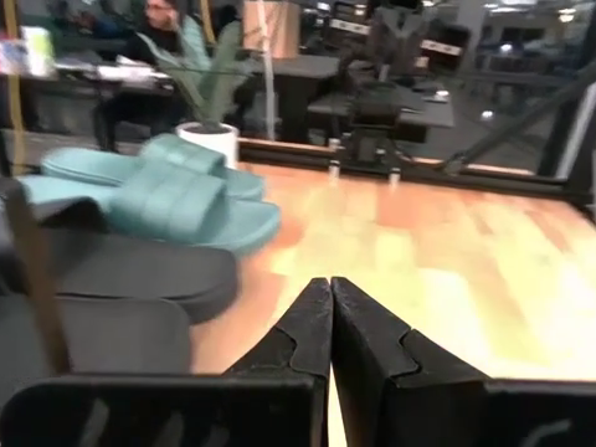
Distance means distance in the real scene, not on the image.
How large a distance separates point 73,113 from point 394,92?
333.6cm

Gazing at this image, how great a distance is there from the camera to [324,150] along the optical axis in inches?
32.24

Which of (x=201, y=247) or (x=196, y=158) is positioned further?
(x=196, y=158)

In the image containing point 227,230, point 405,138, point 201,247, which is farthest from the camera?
point 405,138

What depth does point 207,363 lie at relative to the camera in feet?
1.009

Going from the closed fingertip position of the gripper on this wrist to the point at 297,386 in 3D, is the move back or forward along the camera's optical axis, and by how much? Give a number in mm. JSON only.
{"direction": "back", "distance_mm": 74}

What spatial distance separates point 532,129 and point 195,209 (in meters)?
0.596

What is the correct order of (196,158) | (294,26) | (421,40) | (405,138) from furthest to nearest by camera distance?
(294,26) > (405,138) > (421,40) > (196,158)

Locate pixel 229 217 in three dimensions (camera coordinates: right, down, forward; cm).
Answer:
(-6.5, -0.5, 38.1)

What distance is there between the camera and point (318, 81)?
1045mm

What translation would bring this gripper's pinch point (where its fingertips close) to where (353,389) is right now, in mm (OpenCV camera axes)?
(3, 14, -28)

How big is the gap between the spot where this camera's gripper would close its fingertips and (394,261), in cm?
37.4

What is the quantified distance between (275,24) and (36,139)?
3044mm

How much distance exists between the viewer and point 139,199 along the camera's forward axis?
33.0 centimetres

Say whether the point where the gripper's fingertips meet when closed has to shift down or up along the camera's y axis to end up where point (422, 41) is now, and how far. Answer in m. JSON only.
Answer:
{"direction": "up", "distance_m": 0.261}

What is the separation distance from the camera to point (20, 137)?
10.468ft

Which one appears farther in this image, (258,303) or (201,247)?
(258,303)

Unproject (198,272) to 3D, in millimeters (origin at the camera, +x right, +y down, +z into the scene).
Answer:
(-72, 35, 289)

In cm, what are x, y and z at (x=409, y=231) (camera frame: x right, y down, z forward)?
(15.0, 1.1, 54.6)

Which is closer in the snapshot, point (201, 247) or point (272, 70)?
point (201, 247)

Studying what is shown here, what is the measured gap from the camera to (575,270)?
0.480 m

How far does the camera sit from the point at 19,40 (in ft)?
7.231

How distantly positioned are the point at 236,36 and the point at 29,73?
2260 millimetres

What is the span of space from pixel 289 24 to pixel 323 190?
30.52 inches

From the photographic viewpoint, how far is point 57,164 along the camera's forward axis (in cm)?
45.7

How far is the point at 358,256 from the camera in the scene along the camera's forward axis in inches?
18.70
